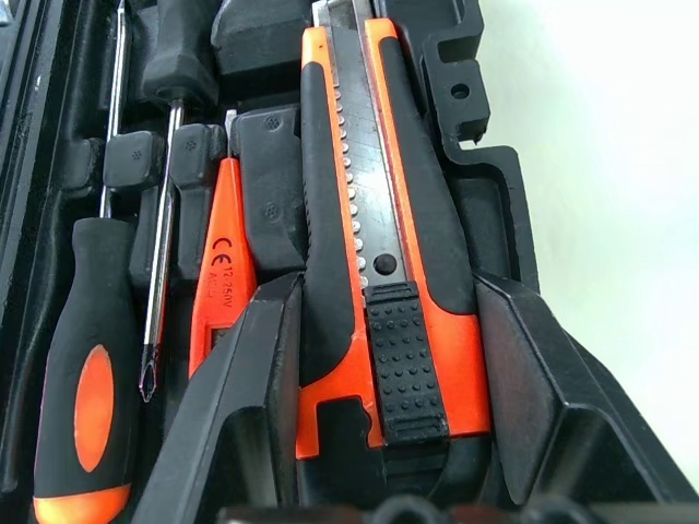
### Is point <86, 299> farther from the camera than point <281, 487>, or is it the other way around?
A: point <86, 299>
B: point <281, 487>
A

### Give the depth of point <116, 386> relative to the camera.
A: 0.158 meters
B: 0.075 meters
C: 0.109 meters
C

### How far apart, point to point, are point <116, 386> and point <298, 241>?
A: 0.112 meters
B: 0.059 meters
B

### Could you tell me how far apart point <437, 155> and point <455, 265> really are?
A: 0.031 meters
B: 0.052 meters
A

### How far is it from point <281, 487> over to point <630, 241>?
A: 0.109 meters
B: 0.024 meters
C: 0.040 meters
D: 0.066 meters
A

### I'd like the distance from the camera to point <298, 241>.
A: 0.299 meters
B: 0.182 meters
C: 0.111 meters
C

